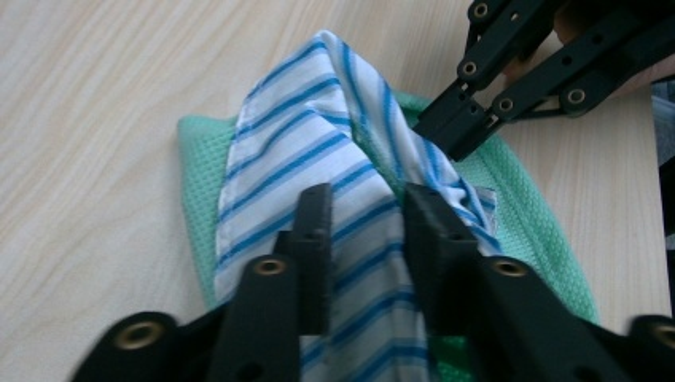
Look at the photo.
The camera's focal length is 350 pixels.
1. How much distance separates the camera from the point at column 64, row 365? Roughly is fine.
About 12 cm
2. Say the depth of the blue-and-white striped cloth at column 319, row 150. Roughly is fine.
About 10 cm
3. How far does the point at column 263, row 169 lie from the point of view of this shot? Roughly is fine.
About 11 cm
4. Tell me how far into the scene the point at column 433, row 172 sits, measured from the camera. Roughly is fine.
About 10 cm
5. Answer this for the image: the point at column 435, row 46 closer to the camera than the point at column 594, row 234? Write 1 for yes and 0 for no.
0
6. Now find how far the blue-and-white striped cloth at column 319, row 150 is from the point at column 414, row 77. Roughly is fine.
About 12 cm
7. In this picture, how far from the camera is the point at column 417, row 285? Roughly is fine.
About 8 cm
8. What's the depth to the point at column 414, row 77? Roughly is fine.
About 19 cm
